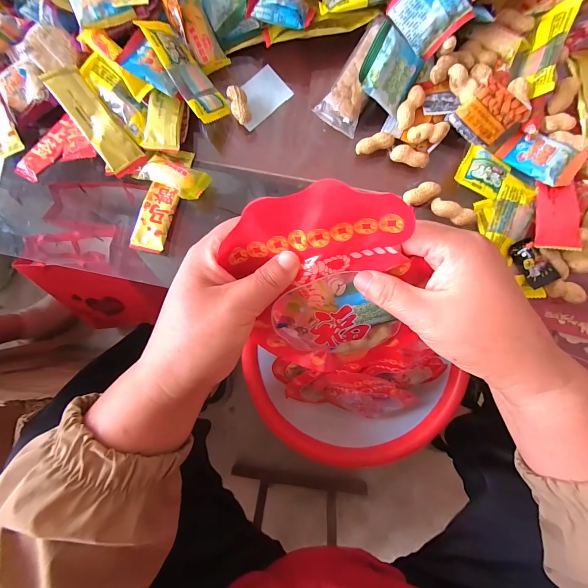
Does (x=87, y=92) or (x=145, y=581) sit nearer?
(x=145, y=581)

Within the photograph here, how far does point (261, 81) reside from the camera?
302 millimetres

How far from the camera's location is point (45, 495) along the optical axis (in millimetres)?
176

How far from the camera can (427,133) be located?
271 millimetres

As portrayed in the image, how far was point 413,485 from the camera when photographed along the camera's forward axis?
2.426ft

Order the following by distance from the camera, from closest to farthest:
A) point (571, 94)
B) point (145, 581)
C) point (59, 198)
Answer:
point (145, 581) < point (571, 94) < point (59, 198)

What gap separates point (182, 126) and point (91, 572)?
353 millimetres

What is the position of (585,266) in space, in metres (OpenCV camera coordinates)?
(0.256, -0.025, 0.264)

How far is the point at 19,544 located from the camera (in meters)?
0.187

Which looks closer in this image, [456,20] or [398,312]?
[398,312]

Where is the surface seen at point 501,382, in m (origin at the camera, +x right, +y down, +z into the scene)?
(0.125, 0.054, 0.182)

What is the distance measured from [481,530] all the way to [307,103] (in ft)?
1.587

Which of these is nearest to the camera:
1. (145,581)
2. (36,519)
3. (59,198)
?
(36,519)

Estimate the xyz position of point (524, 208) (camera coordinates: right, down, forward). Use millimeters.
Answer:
(204, -75, 266)

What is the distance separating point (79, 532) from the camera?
0.171 meters

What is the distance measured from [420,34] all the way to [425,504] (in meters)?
0.897

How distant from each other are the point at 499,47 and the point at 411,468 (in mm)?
815

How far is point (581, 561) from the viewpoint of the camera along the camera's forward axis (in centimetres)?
18.5

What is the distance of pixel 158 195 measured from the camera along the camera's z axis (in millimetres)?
293

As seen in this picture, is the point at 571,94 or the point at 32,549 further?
the point at 571,94

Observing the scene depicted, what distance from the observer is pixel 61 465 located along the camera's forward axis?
0.184 metres

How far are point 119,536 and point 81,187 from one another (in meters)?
0.588

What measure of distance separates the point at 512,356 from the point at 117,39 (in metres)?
0.409
